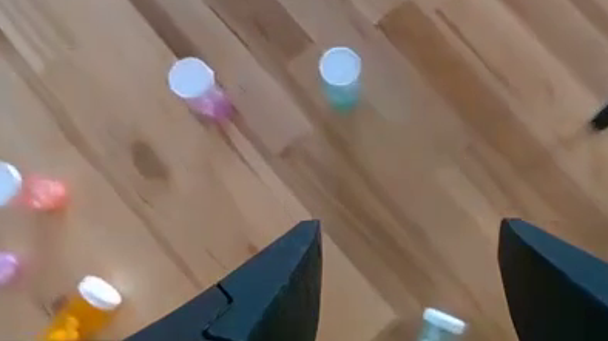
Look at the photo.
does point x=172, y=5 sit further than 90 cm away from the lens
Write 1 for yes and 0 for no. 0
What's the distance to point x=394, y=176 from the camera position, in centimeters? 37 cm
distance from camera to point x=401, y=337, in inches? 14 in
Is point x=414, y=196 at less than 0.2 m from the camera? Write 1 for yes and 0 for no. 0
